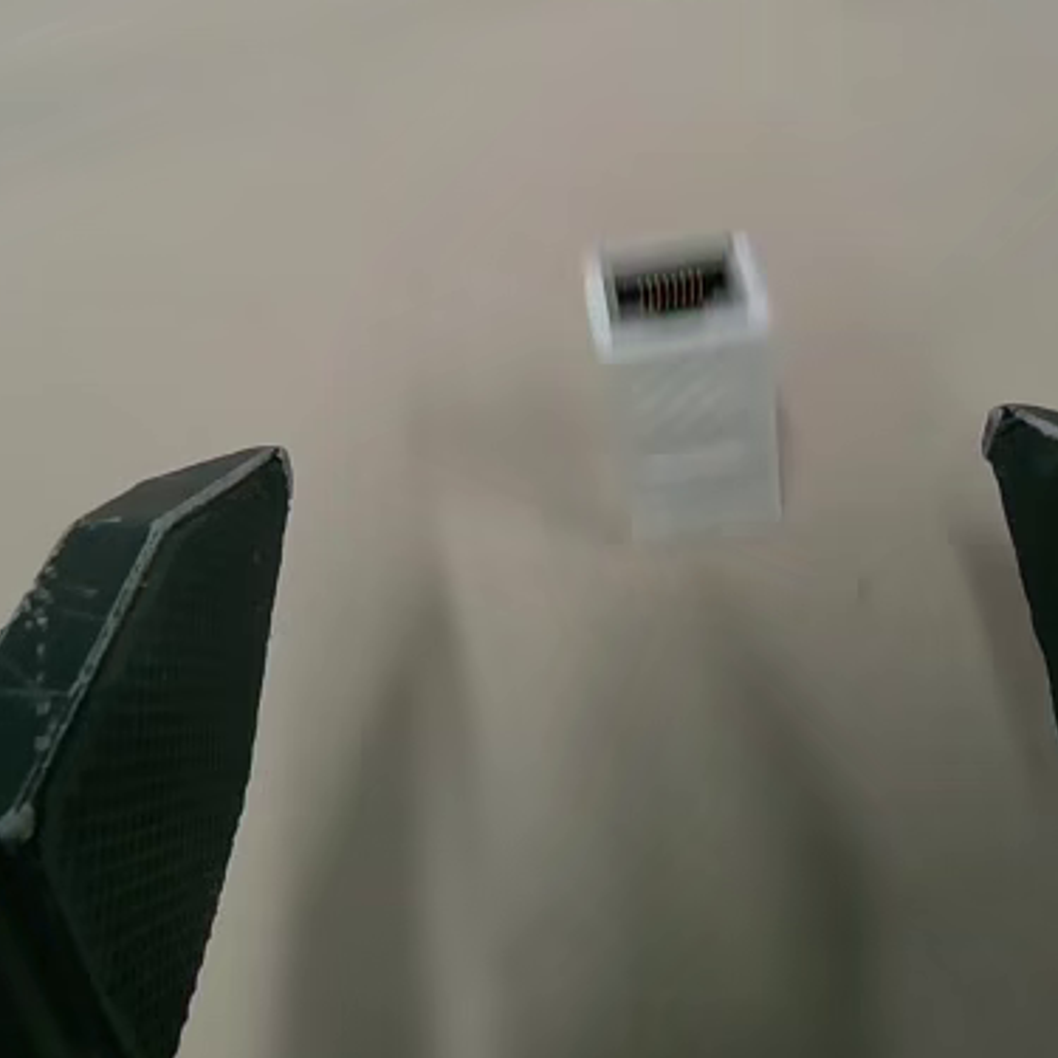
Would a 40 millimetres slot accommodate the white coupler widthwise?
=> Yes
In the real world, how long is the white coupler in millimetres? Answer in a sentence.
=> My estimate is 34 millimetres.
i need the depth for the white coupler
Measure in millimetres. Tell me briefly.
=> 120 millimetres, roughly.
